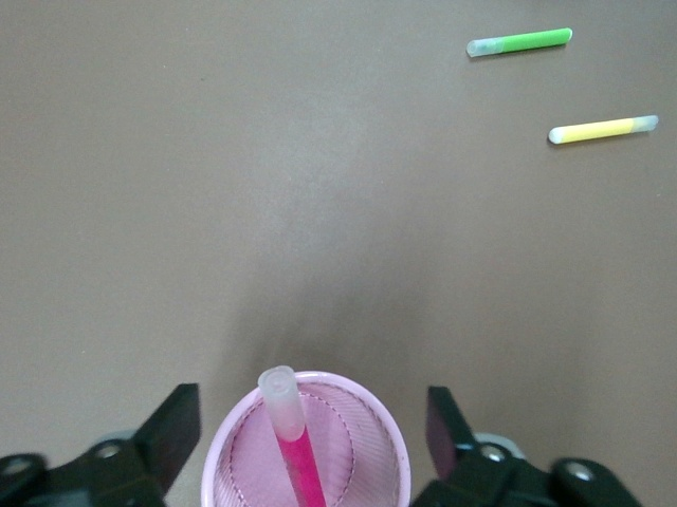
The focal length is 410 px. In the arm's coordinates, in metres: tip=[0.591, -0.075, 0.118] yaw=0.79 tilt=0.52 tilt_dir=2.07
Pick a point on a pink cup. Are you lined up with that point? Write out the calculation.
Pink cup: at (355, 437)
Going straight down, the gripper lands at: (310, 415)
Error right in the picture ≈ 0.034 m
Error up in the picture ≈ -0.010 m
Picture right, in the arm's axes = (cos(yaw), sin(yaw)) = (cos(0.79), sin(0.79)) = (0.704, 0.710)
Picture up, in the arm's axes = (-sin(yaw), cos(yaw)) = (-0.710, 0.704)
Move = error right · picture right + error up · picture up = 0.034 · (0.704, 0.710) + (-0.010) · (-0.710, 0.704) = (0.031, 0.017) m
New position = tip + move = (0.591, -0.075) + (0.031, 0.017) = (0.622, -0.058) m
Distance to move = √(0.031² + 0.017²) = 0.035 m
Lined up (within 0.02 m)? 0.035 ≥ 0.02, so no
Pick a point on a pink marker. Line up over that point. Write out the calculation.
Pink marker: at (278, 386)
Going straight down, the gripper lands at: (310, 415)
Error right in the picture ≈ -0.016 m
Error up in the picture ≈ 0.011 m
Picture right, in the arm's axes = (cos(yaw), sin(yaw)) = (cos(0.79), sin(0.79)) = (0.704, 0.710)
Picture up, in the arm's axes = (-sin(yaw), cos(yaw)) = (-0.710, 0.704)
Move = error right · picture right + error up · picture up = -0.016 · (0.704, 0.710) + 0.011 · (-0.710, 0.704) = (-0.019, -0.004) m
New position = tip + move = (0.591, -0.075) + (-0.019, -0.004) = (0.572, -0.079) m
Distance to move = √((-0.019)² + (-0.004)²) = 0.019 m
Lined up before the move (within 0.02 m)? 0.019 < 0.02, so yes
